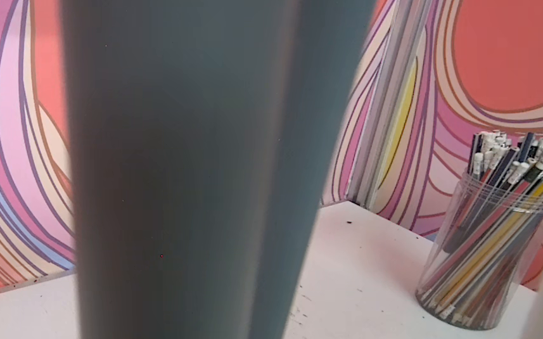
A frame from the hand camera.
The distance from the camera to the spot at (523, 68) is 703 millimetres.
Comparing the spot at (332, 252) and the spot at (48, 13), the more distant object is the spot at (332, 252).
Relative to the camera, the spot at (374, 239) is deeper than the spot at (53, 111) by 260 millimetres.
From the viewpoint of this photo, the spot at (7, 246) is 443 millimetres away.
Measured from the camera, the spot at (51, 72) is 444 millimetres away.
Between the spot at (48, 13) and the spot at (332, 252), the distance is 475 millimetres.
